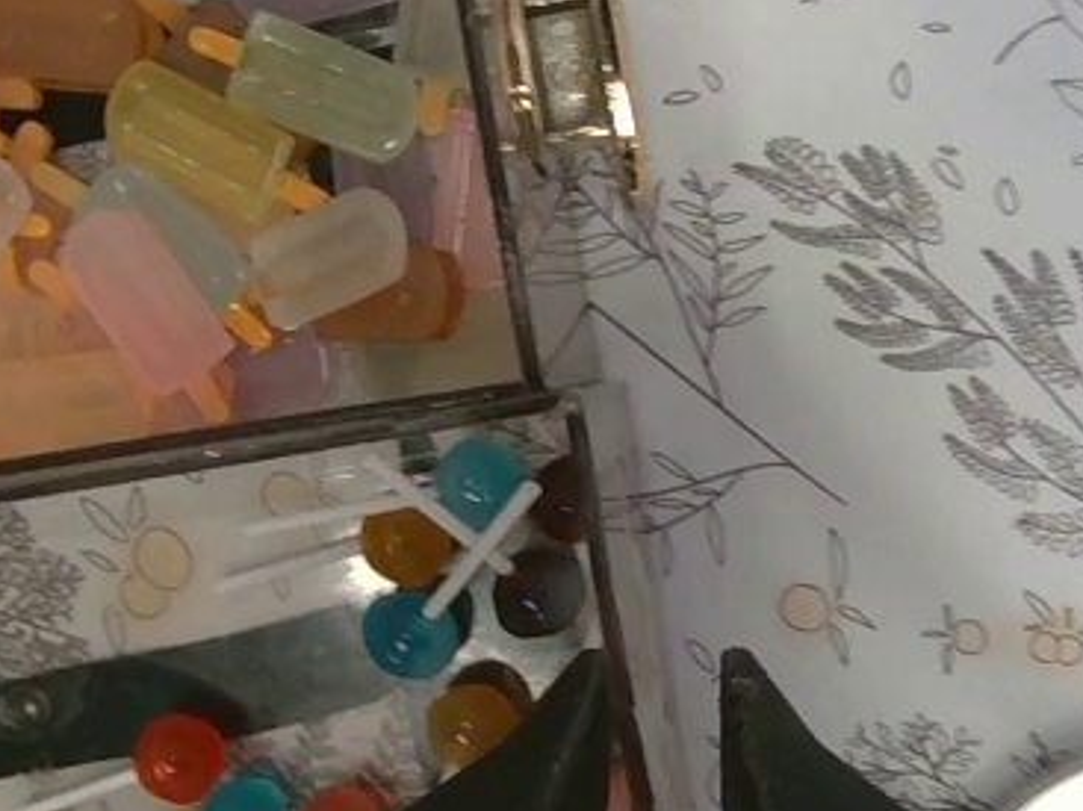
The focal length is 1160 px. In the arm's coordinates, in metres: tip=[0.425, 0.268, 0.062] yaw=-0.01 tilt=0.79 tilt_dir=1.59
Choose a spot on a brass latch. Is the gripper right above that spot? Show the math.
Brass latch: pixel (565, 42)
Spot straight below the gripper: (673, 617)
Offset right in the picture ≈ -0.013 m
Offset up in the picture ≈ 0.081 m
Picture right, in the arm's axes = (cos(yaw), sin(yaw)) = (cos(-0.01), sin(-0.01)) = (1.000, -0.010)
Picture up, in the arm's axes = (-sin(yaw), cos(yaw)) = (0.010, 1.000)
Move = offset right × picture right + offset up × picture up = -0.013 × (1.000, -0.010) + 0.081 × (0.010, 1.000) = (-0.012, 0.081) m
New position = tip + move = (0.425, 0.268) + (-0.012, 0.081) = (0.413, 0.349) m
Distance to move = √((-0.012)² + 0.081²) = 0.082 m
Lined up (within 0.02 m)? 0.082 ≥ 0.02, so no
